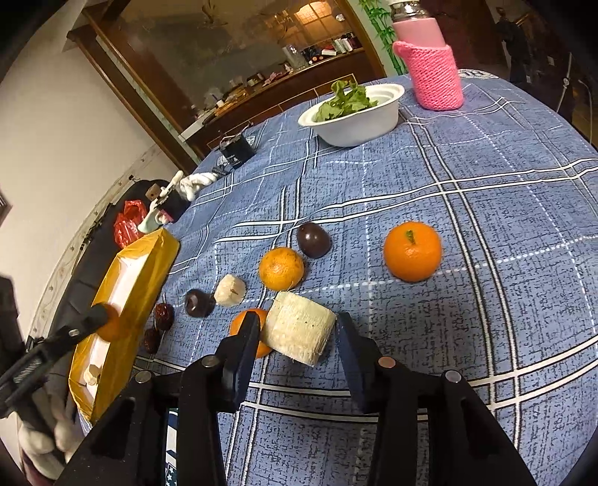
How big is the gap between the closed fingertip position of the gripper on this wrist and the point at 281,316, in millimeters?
11

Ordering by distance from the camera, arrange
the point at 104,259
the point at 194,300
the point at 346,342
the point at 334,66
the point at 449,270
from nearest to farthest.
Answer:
the point at 346,342 → the point at 449,270 → the point at 194,300 → the point at 334,66 → the point at 104,259

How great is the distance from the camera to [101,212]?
112.5cm

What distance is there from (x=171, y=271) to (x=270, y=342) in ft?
0.83

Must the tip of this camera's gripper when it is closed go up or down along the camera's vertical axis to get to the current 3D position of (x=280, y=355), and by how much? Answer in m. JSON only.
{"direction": "down", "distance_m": 0.030}

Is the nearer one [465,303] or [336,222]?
[465,303]

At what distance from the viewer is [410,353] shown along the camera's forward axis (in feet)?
0.35

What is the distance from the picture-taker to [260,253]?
0.22m

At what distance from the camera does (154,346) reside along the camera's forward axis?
0.21 m

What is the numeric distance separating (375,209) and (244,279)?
5.26 inches

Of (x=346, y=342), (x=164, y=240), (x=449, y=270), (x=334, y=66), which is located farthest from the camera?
(x=334, y=66)

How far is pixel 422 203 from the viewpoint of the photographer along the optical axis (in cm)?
16.1

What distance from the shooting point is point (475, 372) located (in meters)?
0.08

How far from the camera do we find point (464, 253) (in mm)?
121

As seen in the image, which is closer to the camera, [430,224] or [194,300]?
[430,224]

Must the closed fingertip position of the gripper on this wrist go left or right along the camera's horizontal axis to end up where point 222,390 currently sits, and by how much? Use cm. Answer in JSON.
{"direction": "left", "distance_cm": 2.7}

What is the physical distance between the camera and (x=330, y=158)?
0.28m

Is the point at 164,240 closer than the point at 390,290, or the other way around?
the point at 390,290

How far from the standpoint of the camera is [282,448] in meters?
0.10

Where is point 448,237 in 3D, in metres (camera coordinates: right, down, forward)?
(0.106, -0.014, 0.134)

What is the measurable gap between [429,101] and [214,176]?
1.335 ft

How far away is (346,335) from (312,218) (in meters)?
0.14

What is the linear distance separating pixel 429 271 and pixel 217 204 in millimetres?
342

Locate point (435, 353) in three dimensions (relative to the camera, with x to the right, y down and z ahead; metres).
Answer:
(0.074, 0.051, 0.098)

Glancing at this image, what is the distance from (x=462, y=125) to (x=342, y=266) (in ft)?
0.78

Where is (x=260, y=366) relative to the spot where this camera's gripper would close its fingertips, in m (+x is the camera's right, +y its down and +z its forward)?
(-0.026, 0.040, 0.017)

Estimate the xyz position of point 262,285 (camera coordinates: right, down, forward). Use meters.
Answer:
(-0.028, 0.024, 0.194)
